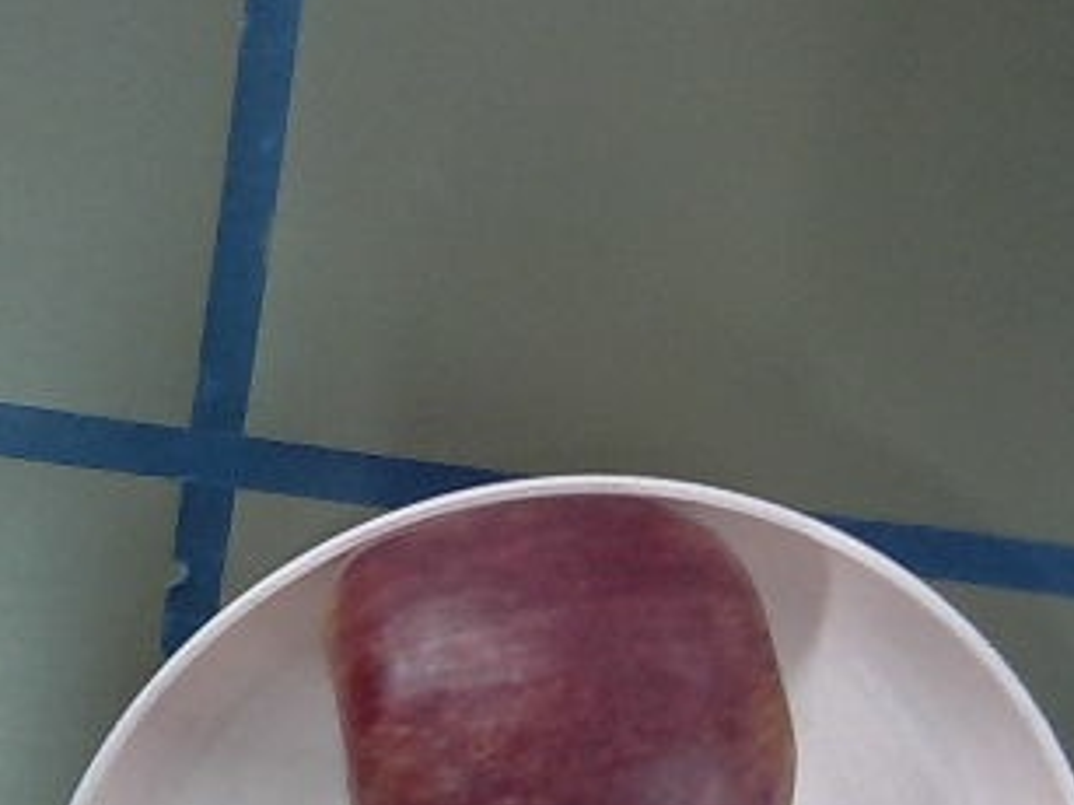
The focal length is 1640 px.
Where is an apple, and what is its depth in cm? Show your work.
Location: (568, 733)
Opposite edges: (347, 763), (782, 691)
Apparent size = √((782 - 347)² + (763 - 691)²) = 441 px
Actual size ≈ 6.5 cm
Depth = focal length × actual size / apparent size = 1640 × 6.5 / 441 = 24.2 cm
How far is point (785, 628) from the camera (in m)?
0.300
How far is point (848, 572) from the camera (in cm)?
28.9
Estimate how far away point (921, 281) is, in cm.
30.2
